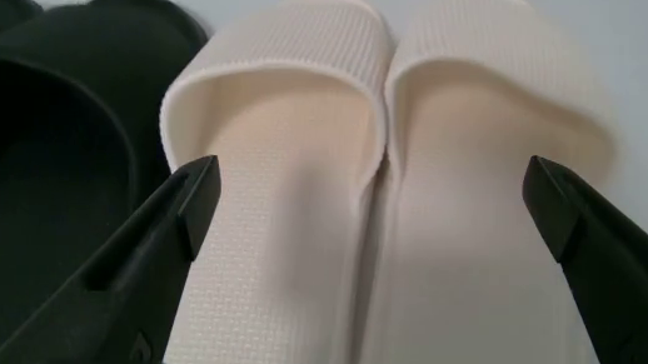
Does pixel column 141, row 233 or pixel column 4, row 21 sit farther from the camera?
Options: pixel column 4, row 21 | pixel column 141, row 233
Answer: pixel column 4, row 21
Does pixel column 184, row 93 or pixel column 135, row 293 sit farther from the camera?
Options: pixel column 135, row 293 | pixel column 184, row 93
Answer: pixel column 184, row 93
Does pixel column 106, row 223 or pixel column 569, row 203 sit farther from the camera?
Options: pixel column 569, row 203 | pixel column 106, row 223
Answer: pixel column 106, row 223
